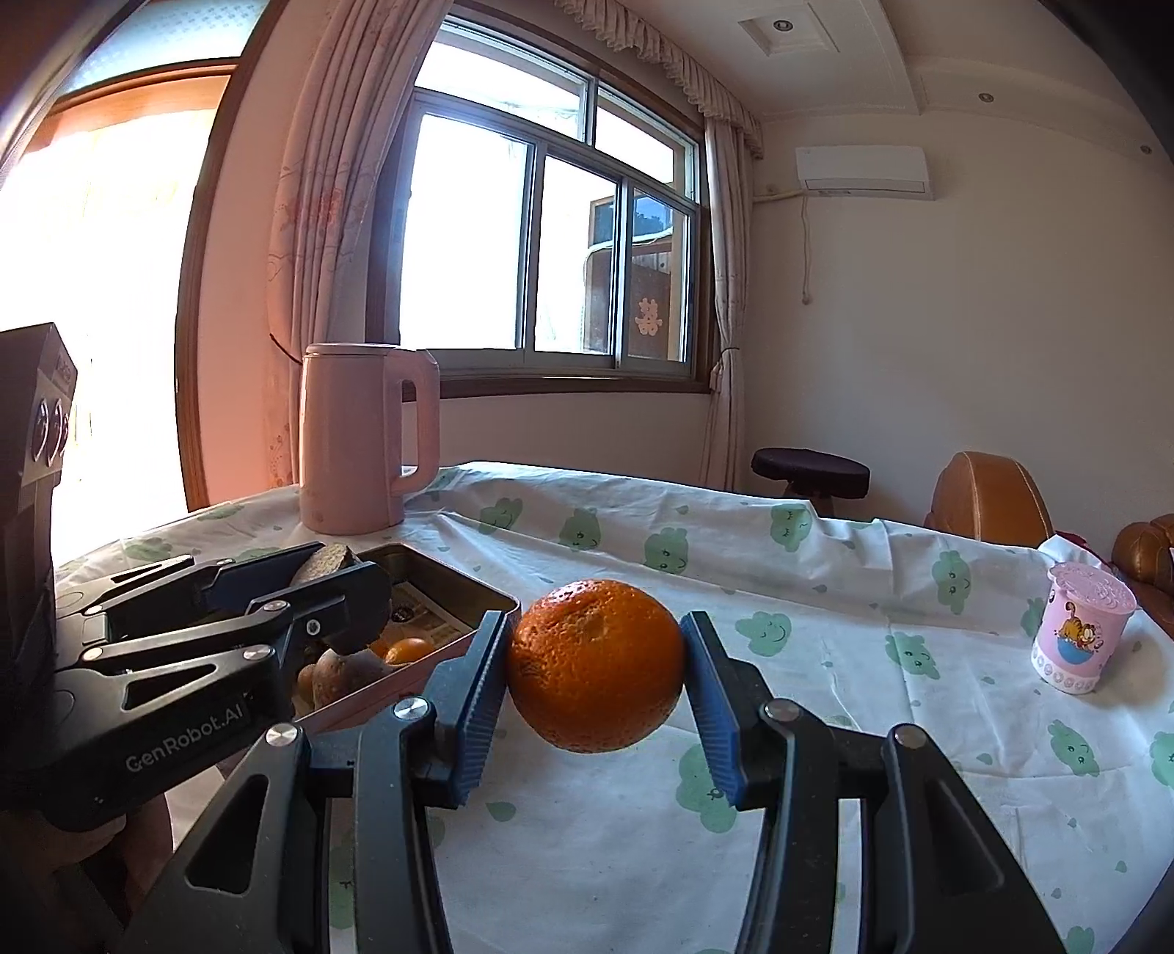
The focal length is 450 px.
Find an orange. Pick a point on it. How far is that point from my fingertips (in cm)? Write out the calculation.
Where the fingertips would meet: pixel (595, 629), depth ≈ 12.9 cm
Orange: pixel (596, 664), depth ≈ 9.5 cm
Forward = object depth - fingertip depth = 9.5 - 12.9 = -3.4 cm
Right of the fingertips ≈ 0.0 cm
Down from the fingertips ≈ -0.1 cm
Total distance = √(forward² + right² + down²) = √((-3.4)² + 0.0² + (-0.1)²) = 3.4 cm
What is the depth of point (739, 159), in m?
1.93
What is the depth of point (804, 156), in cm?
178.3
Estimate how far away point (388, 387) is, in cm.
45.3
